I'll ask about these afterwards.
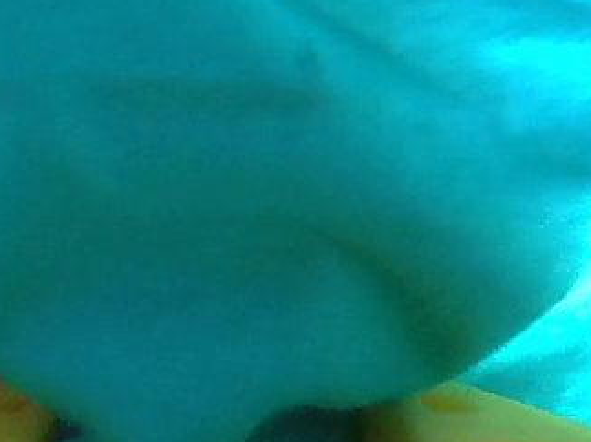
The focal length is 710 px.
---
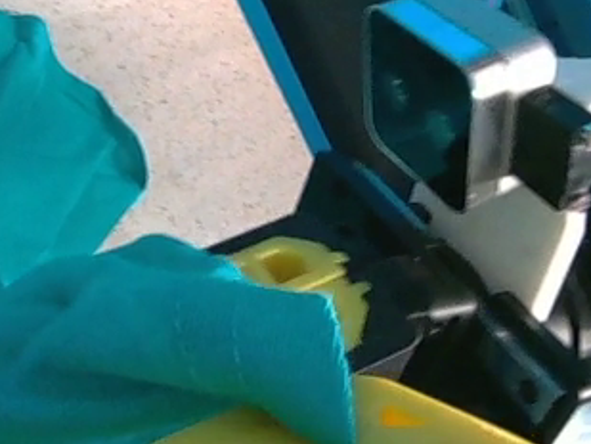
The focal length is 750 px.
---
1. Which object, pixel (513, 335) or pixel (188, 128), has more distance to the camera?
pixel (188, 128)
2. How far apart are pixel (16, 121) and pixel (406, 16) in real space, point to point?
34.7 centimeters
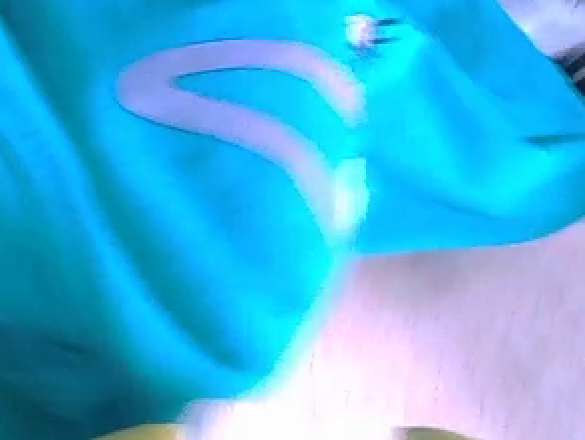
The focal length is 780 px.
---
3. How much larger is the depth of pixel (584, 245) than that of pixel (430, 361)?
19.1 centimeters
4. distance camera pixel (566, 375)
48.7 centimeters
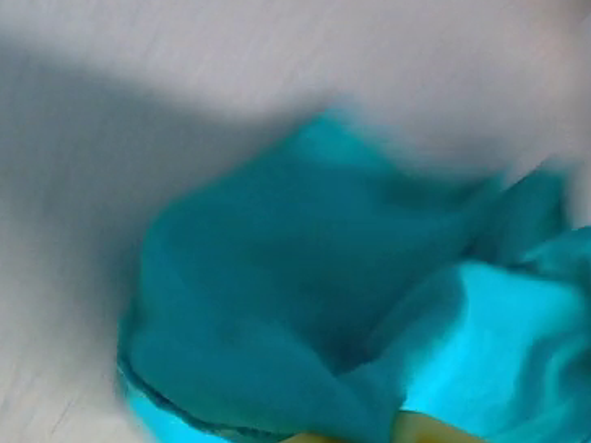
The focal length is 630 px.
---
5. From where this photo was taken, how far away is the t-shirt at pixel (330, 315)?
38.2 centimeters
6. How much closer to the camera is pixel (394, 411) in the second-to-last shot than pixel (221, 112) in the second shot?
26.3 centimeters
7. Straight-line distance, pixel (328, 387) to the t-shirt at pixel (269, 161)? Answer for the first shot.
2.4 centimeters
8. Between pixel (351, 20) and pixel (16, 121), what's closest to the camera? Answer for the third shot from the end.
pixel (16, 121)
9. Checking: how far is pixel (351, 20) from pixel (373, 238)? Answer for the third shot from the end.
57.8 centimeters
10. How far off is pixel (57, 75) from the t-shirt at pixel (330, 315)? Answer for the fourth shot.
20.2 centimeters
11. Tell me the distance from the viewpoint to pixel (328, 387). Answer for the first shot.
7.6 centimeters
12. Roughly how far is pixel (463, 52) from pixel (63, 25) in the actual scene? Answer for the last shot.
34.9 centimeters
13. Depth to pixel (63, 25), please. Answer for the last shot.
36.6 centimeters
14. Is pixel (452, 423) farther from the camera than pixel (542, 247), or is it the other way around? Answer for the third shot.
pixel (542, 247)
